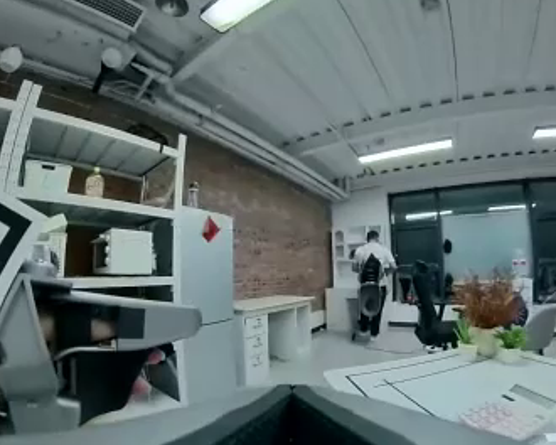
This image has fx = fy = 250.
Q: Which lies at the greater depth: pixel (182, 294) or the calculator seen at (511, 417)?
A: pixel (182, 294)
Q: Which of these is closer to the viewer: pixel (309, 66) or pixel (371, 208)?
A: pixel (309, 66)
Q: Say whether pixel (115, 417) is located less than 2 m from the camera that shot this. Yes or no?
A: yes
Q: Distance of pixel (371, 208) relative to the calculator seen at (511, 417)? (in meters)
A: approx. 4.67 m
Q: Which has more distance from the camera: pixel (199, 169) or pixel (243, 381)?
A: pixel (199, 169)
Q: Straight-line distance, pixel (324, 174) to pixel (115, 417)? (in meters)
A: approx. 4.56 m
Q: Depth of pixel (324, 174) from the viewer? (in meters)
A: approx. 4.75 m
